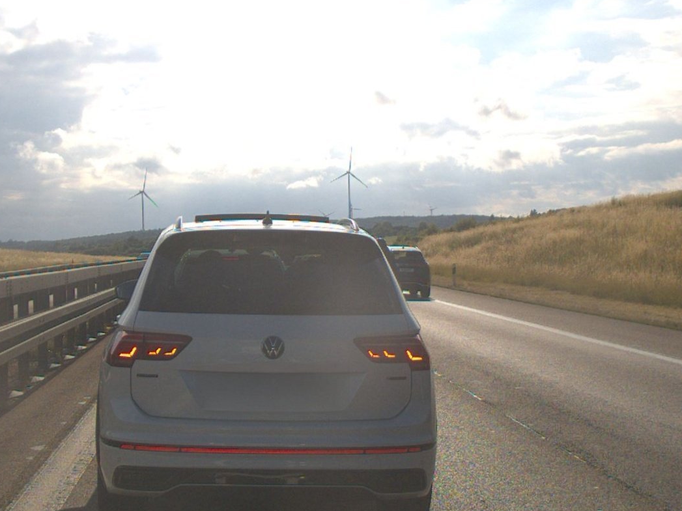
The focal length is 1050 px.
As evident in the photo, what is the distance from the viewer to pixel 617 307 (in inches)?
1157

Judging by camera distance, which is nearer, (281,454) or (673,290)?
(281,454)

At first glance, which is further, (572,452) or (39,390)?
(39,390)

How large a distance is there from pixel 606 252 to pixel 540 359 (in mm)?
40036

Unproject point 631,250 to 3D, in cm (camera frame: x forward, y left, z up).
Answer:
(4803, -1281, 19)

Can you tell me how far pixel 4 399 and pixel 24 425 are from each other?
1.45m

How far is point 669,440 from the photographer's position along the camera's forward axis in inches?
344

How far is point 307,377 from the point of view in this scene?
510 cm

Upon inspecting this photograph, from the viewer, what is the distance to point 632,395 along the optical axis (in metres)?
11.6

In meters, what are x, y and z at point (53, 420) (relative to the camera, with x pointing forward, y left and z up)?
(9.05, 2.51, -1.38)

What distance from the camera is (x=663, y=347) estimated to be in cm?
1763

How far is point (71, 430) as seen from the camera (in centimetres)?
861

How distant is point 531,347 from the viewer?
17.0 m

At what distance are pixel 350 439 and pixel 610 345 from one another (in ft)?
43.1

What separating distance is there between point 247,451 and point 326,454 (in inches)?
14.7

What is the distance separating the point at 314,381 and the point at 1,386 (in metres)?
7.20

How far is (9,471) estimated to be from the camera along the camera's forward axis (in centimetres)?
698

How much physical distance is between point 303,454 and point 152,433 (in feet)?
2.62

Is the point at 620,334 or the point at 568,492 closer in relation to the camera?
the point at 568,492

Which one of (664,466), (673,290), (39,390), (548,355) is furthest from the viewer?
(673,290)

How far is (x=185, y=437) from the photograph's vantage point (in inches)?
204

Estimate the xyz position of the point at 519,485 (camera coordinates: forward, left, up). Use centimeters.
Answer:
(704, -116, -143)

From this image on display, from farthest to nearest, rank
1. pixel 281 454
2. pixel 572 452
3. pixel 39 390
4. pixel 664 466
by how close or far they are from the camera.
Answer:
pixel 39 390 → pixel 572 452 → pixel 664 466 → pixel 281 454
